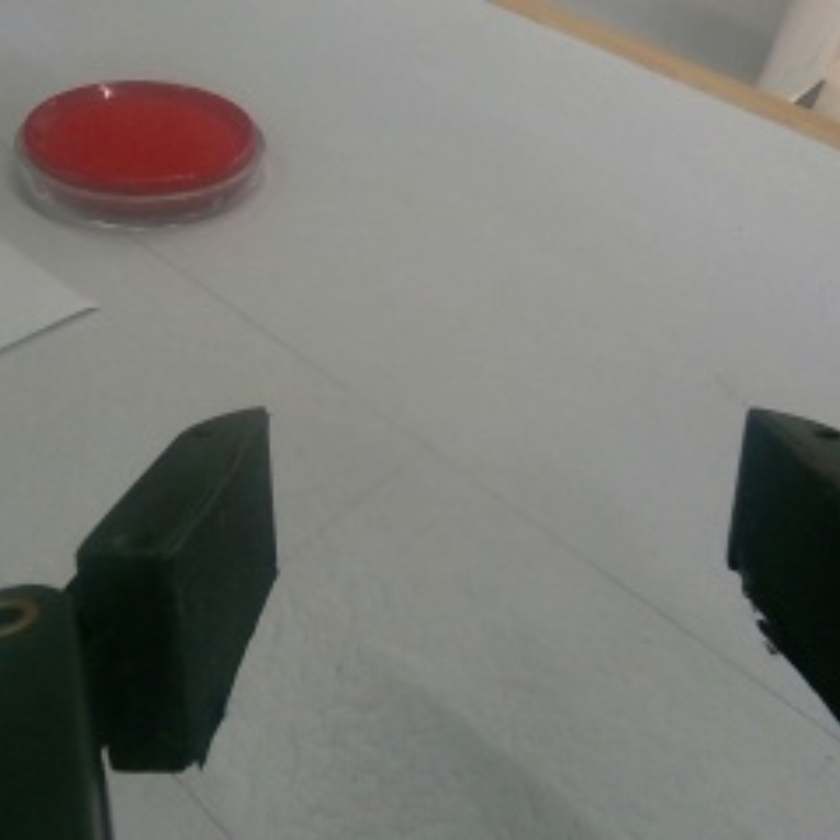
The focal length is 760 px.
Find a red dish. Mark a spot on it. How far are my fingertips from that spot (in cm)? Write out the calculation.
Where the fingertips would meet: pixel (496, 463), depth ≈ 11.2 cm
Red dish: pixel (141, 148), depth ≈ 25.2 cm
Forward = object depth - fingertip depth = 25.2 - 11.2 = 14.0 cm
Right of the fingertips ≈ -10.7 cm
Down from the fingertips ≈ -9.7 cm
Distance = sqrt(forward^2 + right^2 + down^2) = sqrt(14.0^2 + (-10.7)^2 + (-9.7)^2) = 20.1 cm
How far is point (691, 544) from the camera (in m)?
0.184
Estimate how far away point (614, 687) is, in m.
0.155
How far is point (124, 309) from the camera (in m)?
0.215
